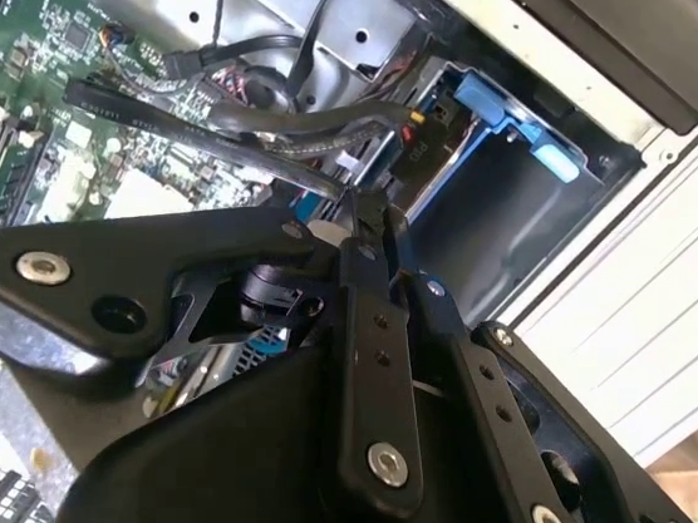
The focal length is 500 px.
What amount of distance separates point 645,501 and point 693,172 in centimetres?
30.0

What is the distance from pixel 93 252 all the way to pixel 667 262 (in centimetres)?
36.8

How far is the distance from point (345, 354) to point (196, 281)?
1.20 inches

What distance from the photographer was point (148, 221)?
89 mm

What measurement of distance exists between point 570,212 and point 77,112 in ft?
0.93

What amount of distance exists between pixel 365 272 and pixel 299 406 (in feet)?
0.13

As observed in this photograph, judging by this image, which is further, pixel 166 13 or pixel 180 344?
pixel 166 13

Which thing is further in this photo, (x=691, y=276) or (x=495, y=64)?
(x=691, y=276)

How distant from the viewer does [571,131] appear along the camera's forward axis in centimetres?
15.7

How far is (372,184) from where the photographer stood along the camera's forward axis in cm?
17.9

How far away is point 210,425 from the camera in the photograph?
0.07 m

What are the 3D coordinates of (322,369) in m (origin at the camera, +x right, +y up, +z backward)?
(-0.005, -0.018, -0.086)

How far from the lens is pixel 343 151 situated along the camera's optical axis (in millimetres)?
217

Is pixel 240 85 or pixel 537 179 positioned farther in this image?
pixel 240 85

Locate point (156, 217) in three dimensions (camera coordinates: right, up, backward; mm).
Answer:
(-35, 8, -91)

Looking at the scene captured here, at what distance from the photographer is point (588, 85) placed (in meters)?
0.14

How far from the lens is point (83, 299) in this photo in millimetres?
69

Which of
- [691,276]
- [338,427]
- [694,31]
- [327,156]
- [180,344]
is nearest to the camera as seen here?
[338,427]

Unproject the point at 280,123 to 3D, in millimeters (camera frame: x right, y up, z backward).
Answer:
(-22, 45, -162)

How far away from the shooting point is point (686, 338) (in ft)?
1.19

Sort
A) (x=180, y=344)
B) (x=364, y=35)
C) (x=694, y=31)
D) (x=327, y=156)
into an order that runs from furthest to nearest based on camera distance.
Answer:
(x=327, y=156), (x=364, y=35), (x=694, y=31), (x=180, y=344)

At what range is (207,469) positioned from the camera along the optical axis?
0.201 ft

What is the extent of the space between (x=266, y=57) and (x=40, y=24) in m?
0.13
